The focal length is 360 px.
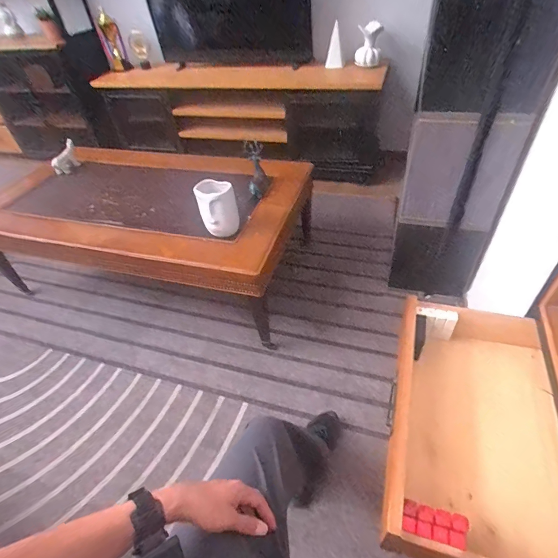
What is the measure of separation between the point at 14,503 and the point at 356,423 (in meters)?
1.175

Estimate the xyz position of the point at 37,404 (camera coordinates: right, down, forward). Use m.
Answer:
(-0.981, 0.512, 1.454)

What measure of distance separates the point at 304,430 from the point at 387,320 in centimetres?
56.9

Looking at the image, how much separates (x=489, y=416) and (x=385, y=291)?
1022 millimetres

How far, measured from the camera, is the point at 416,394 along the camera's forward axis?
747 mm

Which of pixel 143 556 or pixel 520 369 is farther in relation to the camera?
pixel 520 369

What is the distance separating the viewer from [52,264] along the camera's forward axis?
1.877m

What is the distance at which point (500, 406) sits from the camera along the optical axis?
721 mm

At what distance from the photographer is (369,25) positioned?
2.150 metres

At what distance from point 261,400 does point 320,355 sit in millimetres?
300

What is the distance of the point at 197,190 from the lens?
127.0 centimetres

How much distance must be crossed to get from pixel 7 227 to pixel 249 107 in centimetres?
146.9

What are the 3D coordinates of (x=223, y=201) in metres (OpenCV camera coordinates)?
(-0.189, -0.265, 1.227)

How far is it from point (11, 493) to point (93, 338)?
26.80 inches

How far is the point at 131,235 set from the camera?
4.805 feet

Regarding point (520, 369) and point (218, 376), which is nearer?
point (520, 369)

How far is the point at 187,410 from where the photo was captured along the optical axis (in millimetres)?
1350

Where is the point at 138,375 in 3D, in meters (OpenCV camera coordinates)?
(-0.587, 0.403, 1.493)

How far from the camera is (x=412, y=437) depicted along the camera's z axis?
69.0 cm

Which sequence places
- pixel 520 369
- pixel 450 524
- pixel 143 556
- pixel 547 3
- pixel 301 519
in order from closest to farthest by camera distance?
pixel 143 556 → pixel 450 524 → pixel 520 369 → pixel 547 3 → pixel 301 519

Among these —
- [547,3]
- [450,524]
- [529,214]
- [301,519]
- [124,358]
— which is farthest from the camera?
[124,358]

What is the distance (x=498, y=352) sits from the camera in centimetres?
79.8

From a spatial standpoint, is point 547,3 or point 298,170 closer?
point 547,3
